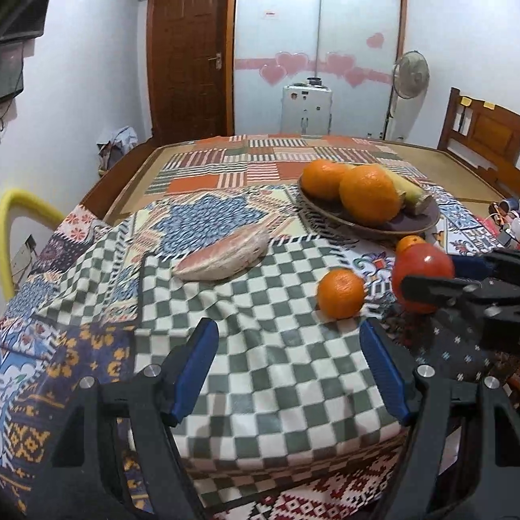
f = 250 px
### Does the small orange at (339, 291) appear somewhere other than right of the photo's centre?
no

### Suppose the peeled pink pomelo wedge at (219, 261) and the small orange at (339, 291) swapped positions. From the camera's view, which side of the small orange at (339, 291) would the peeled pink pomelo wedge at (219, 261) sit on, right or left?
right

